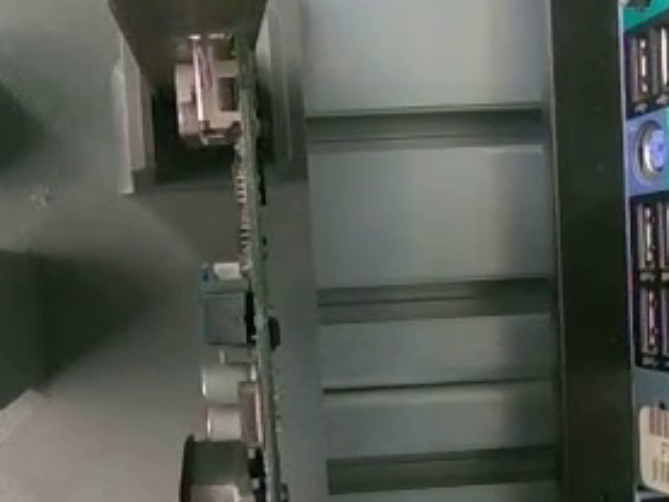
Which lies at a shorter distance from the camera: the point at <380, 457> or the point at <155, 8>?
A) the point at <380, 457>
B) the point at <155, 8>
B
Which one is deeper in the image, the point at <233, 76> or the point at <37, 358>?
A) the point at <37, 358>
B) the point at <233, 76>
A
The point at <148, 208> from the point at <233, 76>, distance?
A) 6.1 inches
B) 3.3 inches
B
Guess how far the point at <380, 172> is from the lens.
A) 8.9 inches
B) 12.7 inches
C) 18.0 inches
A
